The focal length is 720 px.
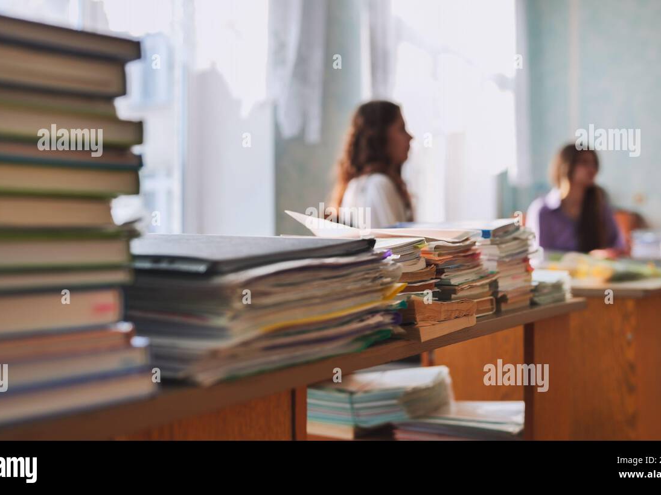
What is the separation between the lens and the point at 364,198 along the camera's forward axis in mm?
2677

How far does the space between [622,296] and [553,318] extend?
103 cm

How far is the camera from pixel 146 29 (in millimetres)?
2362

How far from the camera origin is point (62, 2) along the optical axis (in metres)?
2.55

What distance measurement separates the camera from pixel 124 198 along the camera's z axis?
2999 mm

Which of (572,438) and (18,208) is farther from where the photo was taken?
(572,438)

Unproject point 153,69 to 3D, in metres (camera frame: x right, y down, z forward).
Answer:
(-0.75, -0.76, 3.08)

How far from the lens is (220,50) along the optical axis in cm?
278

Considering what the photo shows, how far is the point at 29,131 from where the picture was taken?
1.73ft

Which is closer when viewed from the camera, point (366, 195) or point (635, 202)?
point (366, 195)

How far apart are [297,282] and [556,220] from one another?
10.8 feet

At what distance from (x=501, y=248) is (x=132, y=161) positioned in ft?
2.38

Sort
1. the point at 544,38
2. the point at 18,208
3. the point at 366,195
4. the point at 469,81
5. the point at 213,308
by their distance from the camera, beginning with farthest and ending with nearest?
the point at 544,38, the point at 469,81, the point at 366,195, the point at 213,308, the point at 18,208

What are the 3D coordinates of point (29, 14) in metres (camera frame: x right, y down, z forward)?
(-0.96, -0.75, 2.32)

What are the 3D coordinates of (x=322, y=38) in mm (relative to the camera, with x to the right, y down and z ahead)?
(-37, -1000, 3465)

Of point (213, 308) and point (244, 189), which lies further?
point (244, 189)

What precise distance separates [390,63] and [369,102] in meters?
1.17

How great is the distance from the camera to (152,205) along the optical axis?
3143 mm

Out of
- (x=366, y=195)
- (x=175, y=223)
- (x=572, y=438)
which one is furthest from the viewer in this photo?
(x=175, y=223)

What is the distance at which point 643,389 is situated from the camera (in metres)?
2.25

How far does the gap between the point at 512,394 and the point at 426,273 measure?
1204mm

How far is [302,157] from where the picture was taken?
3.42 m

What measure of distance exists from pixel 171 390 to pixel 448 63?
4138mm
